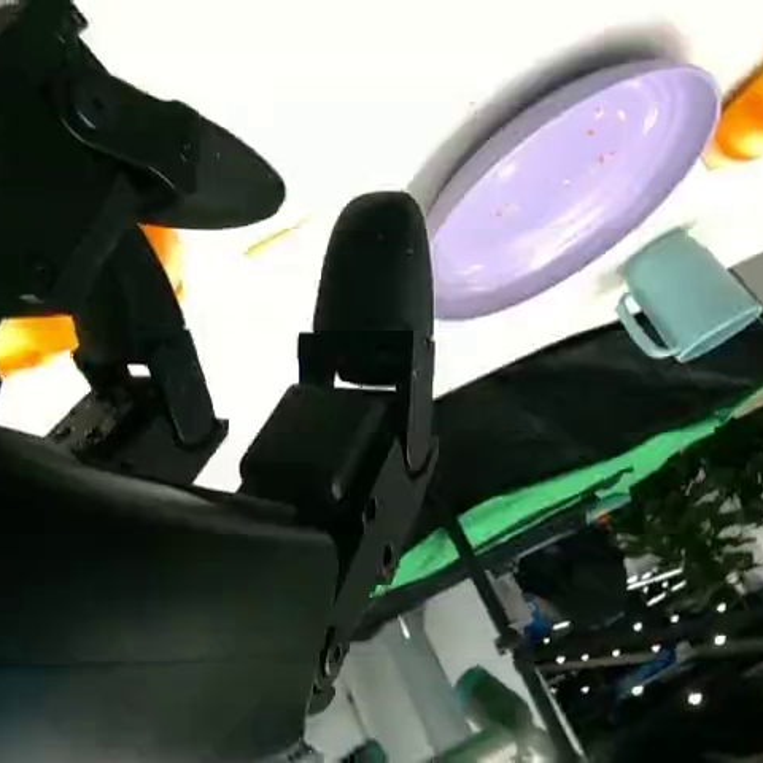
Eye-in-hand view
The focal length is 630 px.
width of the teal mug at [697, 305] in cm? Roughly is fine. About 9 centimeters.
